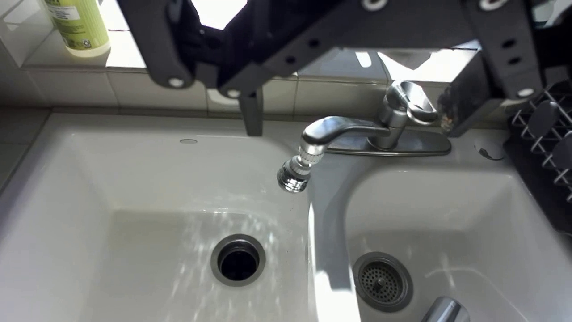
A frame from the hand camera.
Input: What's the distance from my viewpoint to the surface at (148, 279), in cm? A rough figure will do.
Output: Roughly 40 centimetres from the viewpoint.
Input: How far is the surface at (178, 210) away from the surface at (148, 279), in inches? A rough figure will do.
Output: ~4 inches
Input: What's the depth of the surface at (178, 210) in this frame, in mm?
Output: 468 millimetres, roughly.
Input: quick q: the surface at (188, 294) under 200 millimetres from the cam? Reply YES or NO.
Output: NO
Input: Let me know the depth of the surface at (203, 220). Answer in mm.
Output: Somewhere near 460 millimetres.
